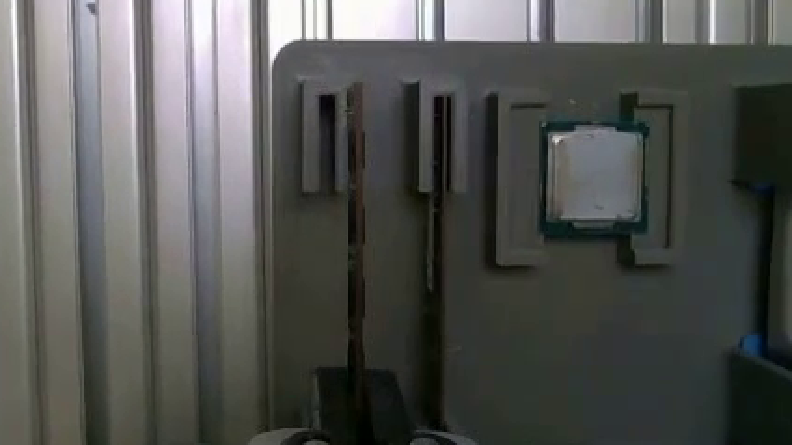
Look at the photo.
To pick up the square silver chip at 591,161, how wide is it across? ~3.2 centimetres.
